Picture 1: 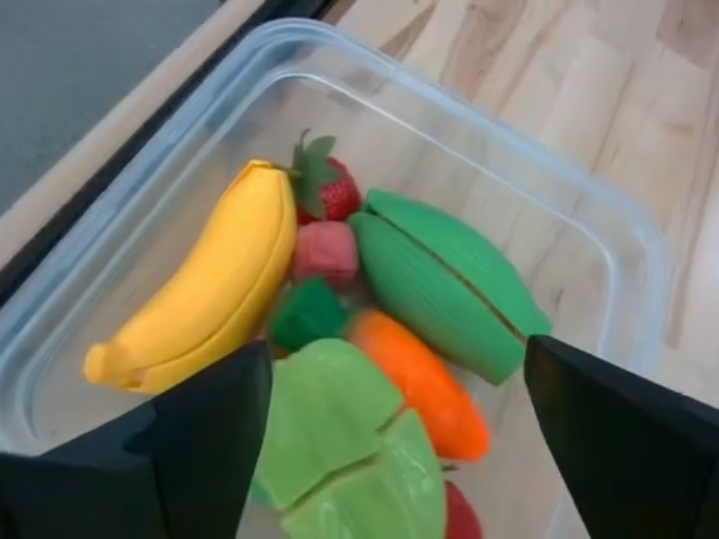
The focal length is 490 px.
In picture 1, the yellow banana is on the left.
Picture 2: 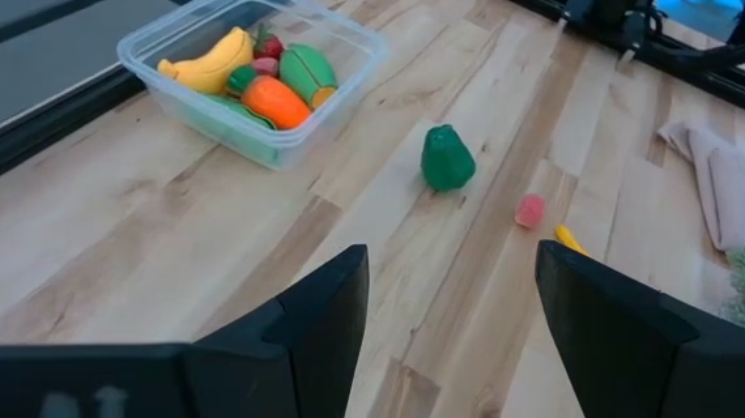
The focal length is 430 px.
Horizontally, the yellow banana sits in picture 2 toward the left.
